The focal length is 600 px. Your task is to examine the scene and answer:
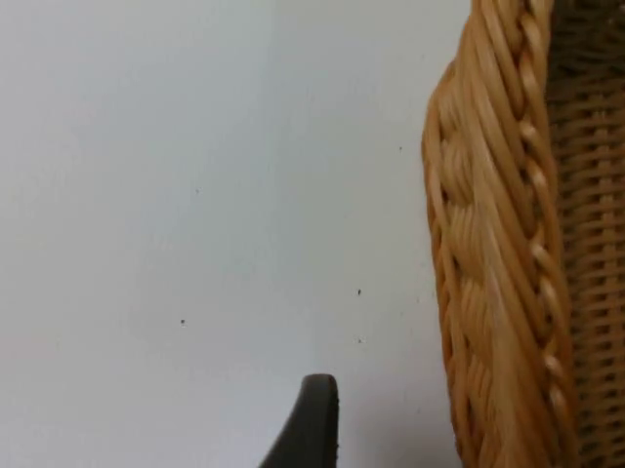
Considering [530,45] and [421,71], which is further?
[421,71]

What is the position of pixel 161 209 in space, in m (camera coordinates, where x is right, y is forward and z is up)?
(-0.040, 0.156, 0.009)

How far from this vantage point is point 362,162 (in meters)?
0.18

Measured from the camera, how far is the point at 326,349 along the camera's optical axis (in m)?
0.17

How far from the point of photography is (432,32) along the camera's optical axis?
188 mm

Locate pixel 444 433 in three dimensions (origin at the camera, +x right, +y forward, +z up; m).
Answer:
(0.041, 0.190, -0.060)

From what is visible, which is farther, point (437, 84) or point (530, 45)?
point (437, 84)

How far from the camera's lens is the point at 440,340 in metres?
0.19

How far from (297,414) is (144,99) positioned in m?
0.10

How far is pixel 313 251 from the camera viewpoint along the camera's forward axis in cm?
17.3

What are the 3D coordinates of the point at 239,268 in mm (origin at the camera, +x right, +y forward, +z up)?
(-21, 164, -7)

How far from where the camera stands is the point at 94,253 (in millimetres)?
150

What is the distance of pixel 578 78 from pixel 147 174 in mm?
132

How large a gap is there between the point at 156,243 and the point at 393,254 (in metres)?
0.07

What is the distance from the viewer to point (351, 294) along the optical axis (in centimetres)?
17.7

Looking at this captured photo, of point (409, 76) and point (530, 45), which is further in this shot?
point (409, 76)

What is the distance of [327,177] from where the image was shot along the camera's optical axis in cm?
17.5

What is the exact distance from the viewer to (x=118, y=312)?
0.498ft

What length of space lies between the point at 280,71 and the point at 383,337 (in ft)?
0.28

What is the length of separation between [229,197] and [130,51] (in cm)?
4.4

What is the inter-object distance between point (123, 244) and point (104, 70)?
0.04m
